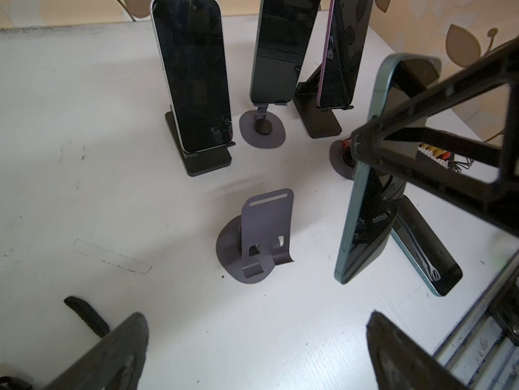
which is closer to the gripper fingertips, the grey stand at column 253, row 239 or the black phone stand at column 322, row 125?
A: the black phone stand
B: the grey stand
B
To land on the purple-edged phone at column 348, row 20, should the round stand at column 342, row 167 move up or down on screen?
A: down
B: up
B
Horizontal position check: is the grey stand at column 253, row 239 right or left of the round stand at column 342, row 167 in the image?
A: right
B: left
B
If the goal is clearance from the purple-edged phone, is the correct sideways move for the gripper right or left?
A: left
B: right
A
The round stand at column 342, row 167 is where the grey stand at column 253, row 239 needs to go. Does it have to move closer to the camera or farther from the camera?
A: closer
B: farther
B
